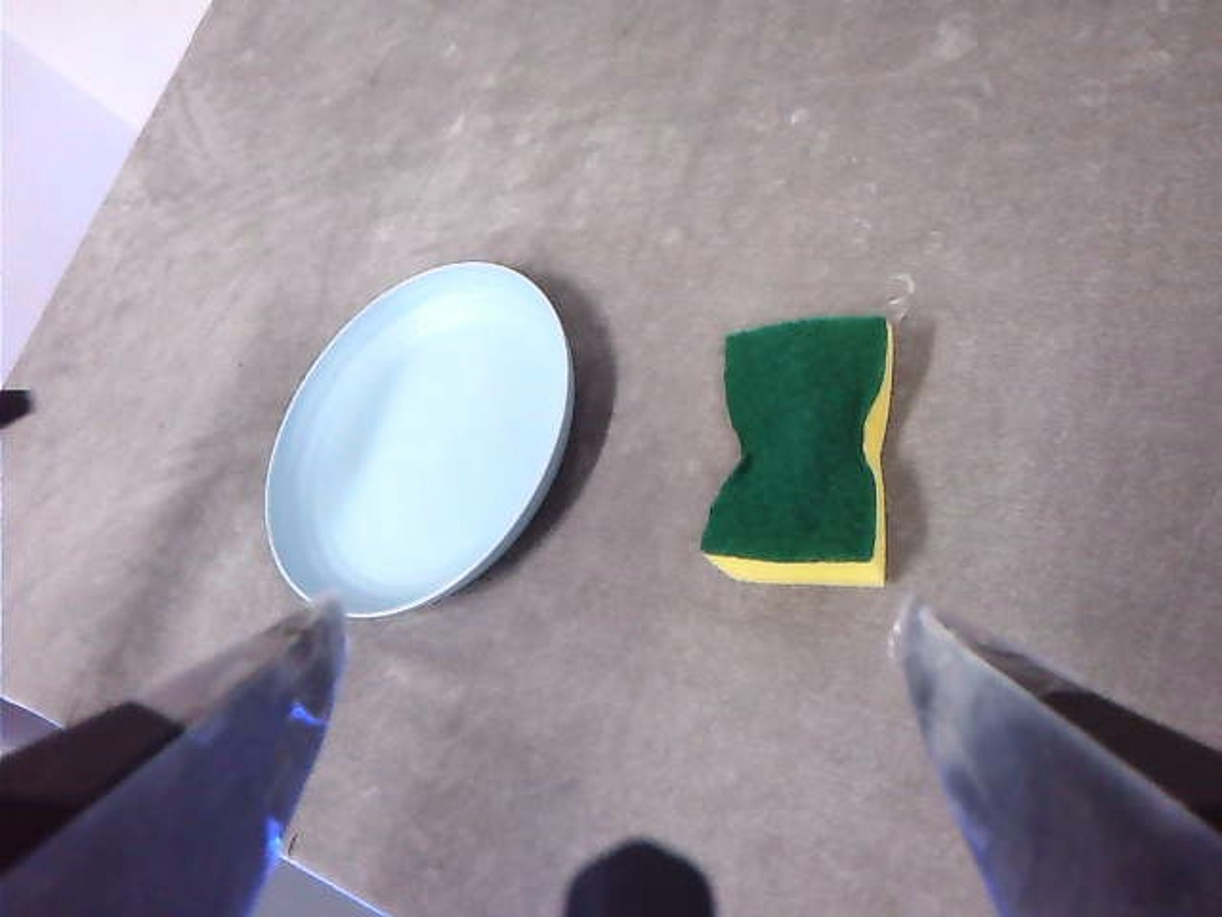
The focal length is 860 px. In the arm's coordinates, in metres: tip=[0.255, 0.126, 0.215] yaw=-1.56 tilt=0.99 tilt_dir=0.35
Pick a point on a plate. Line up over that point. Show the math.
Plate: at (422, 438)
Spot straight below the gripper: (896, 816)
Error right in the picture ≈ -0.221 m
Error up in the picture ≈ 0.203 m
Picture right, in the arm's axes = (cos(yaw), sin(yaw)) = (cos(-1.56), sin(-1.56)) = (0.011, -1.000)
Picture up, in the arm's axes = (-sin(yaw), cos(yaw)) = (1.000, 0.011)
Move = error right × picture right + error up × picture up = -0.221 × (0.011, -1.000) + 0.203 × (1.000, 0.011) = (0.201, 0.223) m
Target = tip + move = (0.255, 0.126) + (0.201, 0.223) = (0.456, 0.349) m
Length of the move = √(0.201² + 0.223²) = 0.300 m
Already lined up (within 0.02 m)? 0.300 ≥ 0.02, so no
